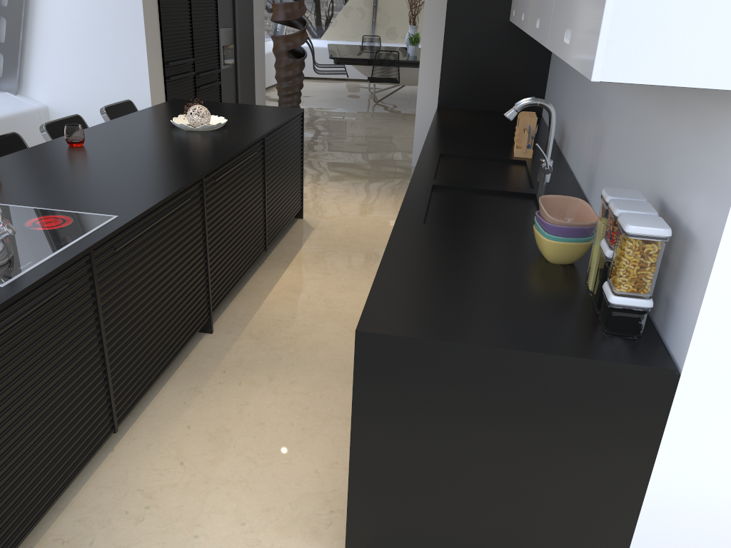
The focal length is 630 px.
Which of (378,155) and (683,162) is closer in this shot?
(683,162)

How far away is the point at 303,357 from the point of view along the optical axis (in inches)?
123

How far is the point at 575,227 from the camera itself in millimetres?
2036

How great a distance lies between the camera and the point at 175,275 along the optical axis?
2795mm

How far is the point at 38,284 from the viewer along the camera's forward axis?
185 centimetres

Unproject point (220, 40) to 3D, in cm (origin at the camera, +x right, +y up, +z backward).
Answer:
(-149, 241, -651)

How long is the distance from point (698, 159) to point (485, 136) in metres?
2.52

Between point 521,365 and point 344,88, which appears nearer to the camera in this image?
point 521,365

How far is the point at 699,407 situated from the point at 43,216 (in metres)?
2.23

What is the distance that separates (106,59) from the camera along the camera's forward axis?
525 centimetres

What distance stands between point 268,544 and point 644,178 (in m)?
1.71

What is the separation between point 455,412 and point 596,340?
42cm

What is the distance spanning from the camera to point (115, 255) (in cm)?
227

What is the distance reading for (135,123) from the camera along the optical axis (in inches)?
154

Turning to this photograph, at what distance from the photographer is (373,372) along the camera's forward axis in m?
1.70

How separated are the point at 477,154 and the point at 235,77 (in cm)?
427

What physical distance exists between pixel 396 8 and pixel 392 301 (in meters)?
11.9

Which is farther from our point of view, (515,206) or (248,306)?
(248,306)

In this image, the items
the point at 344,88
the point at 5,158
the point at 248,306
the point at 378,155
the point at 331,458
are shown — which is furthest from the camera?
the point at 344,88

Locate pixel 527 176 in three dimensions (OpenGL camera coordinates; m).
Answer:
(0.84, 0.50, -3.26)

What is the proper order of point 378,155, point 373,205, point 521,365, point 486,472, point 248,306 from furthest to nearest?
point 378,155 > point 373,205 > point 248,306 > point 486,472 > point 521,365

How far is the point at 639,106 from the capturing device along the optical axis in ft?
7.23

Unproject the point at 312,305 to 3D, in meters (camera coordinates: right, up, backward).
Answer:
(-0.31, -0.18, -3.65)
